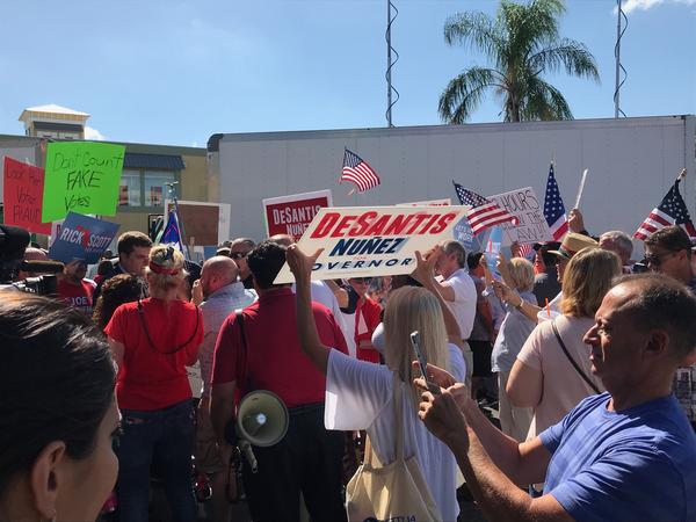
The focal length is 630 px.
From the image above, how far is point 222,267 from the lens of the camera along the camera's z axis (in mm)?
4133

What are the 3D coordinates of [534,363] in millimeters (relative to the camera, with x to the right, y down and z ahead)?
(841, 464, 2867)

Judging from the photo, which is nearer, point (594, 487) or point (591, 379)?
point (594, 487)

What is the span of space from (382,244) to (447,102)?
23.5 meters

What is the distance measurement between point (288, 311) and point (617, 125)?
12.0m

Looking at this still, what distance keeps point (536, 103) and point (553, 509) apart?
2512 centimetres

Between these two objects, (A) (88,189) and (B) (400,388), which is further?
(A) (88,189)

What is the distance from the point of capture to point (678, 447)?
5.01ft

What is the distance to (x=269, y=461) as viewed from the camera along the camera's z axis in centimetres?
309

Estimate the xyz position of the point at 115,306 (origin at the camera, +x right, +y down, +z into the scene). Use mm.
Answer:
(-1489, 293, 4062)

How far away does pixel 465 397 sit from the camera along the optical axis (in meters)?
2.11

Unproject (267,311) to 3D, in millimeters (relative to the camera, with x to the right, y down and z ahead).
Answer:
(-414, 259, 3262)

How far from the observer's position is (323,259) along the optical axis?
2.99 m

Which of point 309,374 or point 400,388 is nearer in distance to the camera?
point 400,388

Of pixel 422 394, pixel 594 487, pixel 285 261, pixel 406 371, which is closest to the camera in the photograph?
pixel 594 487

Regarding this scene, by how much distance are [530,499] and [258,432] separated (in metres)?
1.71

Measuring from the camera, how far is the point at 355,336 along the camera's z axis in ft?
16.9

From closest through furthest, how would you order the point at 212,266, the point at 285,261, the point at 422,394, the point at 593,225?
the point at 422,394, the point at 285,261, the point at 212,266, the point at 593,225

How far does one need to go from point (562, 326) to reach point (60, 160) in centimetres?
659

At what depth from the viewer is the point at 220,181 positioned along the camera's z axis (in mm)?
14961

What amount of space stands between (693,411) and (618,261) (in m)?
1.13

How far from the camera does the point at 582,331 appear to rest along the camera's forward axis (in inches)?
112

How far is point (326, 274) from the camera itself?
3.03 metres
